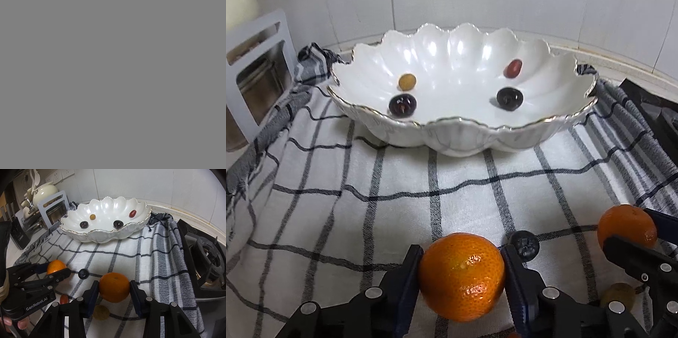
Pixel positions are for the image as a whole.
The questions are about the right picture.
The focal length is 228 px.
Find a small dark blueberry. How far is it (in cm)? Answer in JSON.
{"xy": [524, 245], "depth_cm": 14.5}
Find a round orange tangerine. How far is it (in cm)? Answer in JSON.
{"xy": [462, 276], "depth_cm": 9.2}
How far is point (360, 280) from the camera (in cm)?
13.6
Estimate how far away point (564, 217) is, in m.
0.171
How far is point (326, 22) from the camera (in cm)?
25.2
